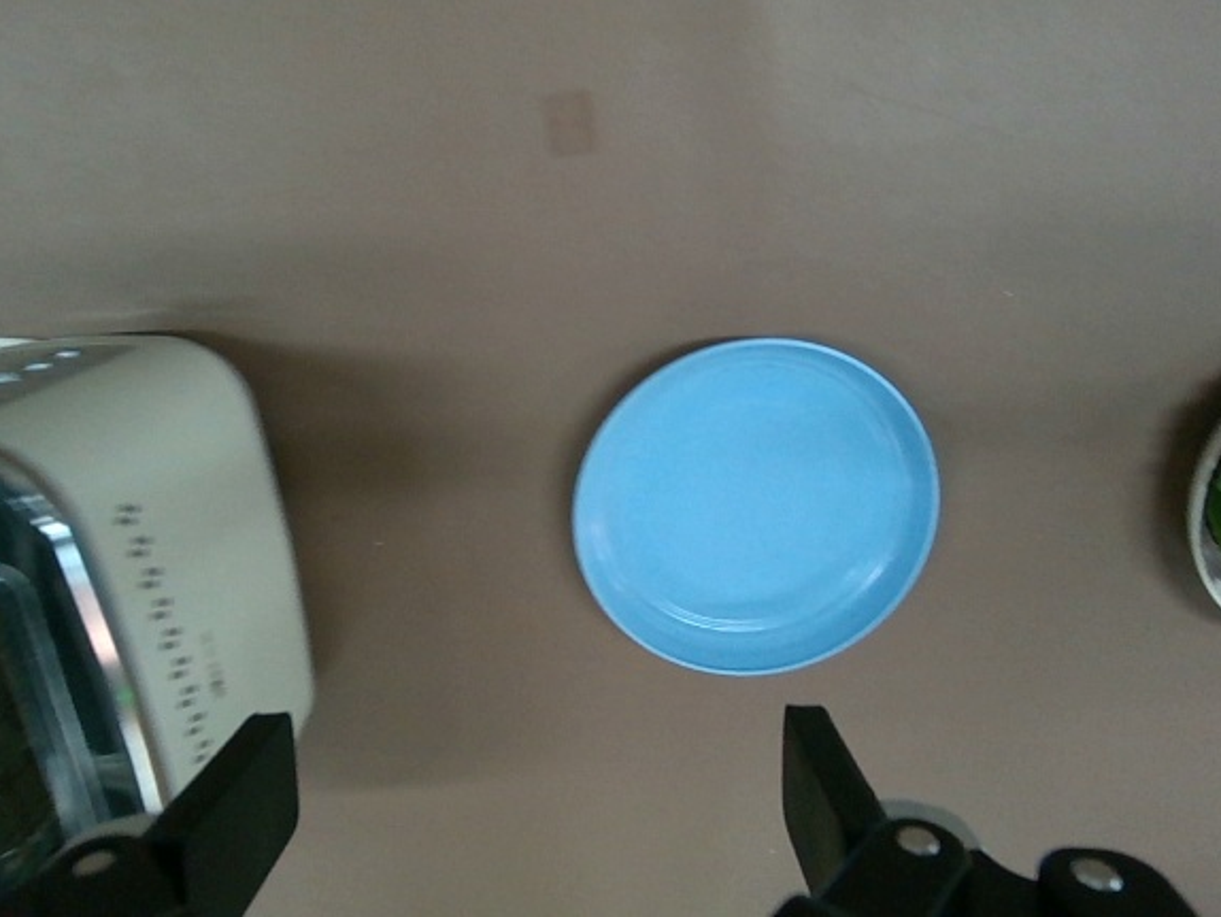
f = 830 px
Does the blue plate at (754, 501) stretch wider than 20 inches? no
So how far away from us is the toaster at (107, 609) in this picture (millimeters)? approx. 283 millimeters
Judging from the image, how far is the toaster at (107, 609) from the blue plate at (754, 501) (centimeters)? approx. 31.5 centimeters
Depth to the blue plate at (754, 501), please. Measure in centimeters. approx. 46.3 centimeters
